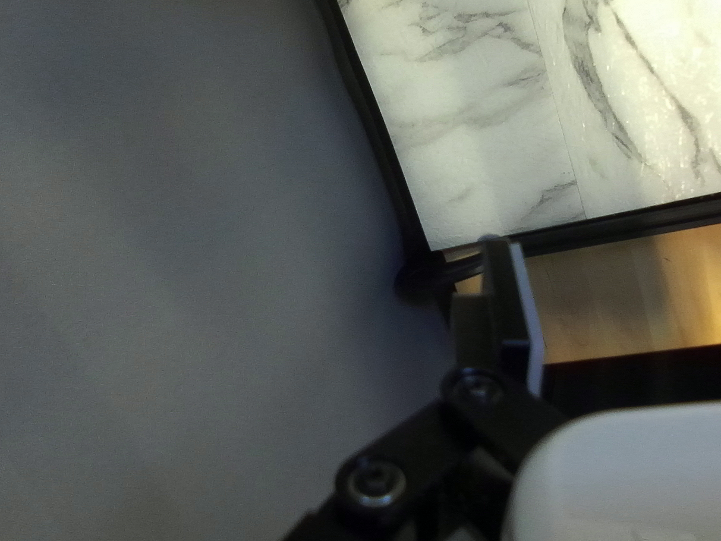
From where the picture was taken, the point at (220, 6) is about 18.6 in away.
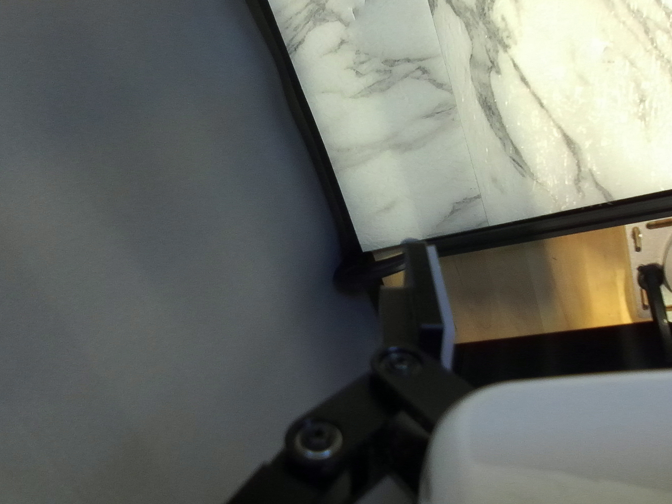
From where the picture was taken, the point at (448, 423) is about 2.9 in away.
